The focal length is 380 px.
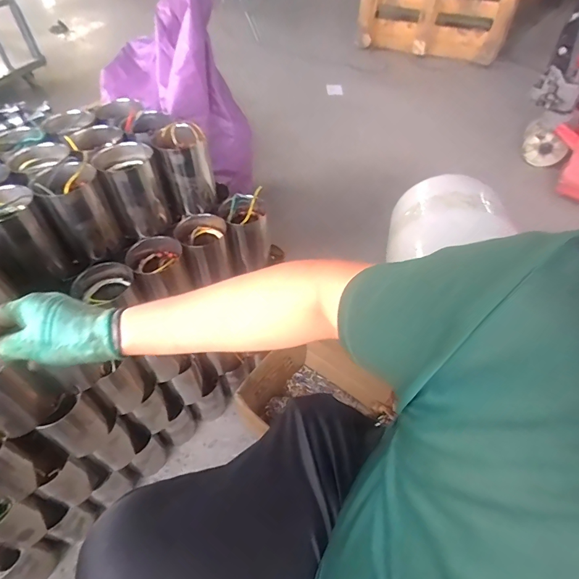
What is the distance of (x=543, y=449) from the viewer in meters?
0.181

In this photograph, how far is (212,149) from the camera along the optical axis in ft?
3.655

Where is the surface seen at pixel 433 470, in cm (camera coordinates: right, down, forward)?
(8.6, 10.9, 22.9)

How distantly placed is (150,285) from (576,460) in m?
0.601

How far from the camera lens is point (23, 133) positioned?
2.241 ft

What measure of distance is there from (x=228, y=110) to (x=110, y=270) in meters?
0.679

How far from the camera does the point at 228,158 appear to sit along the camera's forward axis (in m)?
1.146

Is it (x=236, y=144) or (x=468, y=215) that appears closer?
(x=468, y=215)

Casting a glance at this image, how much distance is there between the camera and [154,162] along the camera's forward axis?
0.620m

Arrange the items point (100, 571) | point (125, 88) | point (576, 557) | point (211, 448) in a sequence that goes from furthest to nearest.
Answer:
point (125, 88) > point (211, 448) > point (100, 571) > point (576, 557)

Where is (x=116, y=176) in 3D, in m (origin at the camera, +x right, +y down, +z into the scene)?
(-0.268, -0.174, 0.590)

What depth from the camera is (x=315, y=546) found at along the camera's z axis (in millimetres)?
424

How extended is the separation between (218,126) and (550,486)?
1.111 m

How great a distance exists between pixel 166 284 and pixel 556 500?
0.599 meters

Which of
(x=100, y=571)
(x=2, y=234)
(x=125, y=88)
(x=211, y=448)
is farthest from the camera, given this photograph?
(x=125, y=88)

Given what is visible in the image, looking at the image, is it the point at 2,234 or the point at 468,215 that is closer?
the point at 2,234

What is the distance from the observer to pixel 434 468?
0.228 m

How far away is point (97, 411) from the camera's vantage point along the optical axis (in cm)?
67.5

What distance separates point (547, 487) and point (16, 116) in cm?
165.5

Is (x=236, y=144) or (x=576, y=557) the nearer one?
(x=576, y=557)

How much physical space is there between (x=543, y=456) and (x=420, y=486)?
85 millimetres

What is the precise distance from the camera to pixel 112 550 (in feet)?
1.256

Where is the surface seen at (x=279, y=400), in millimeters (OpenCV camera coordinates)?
(-26, 284, 972)
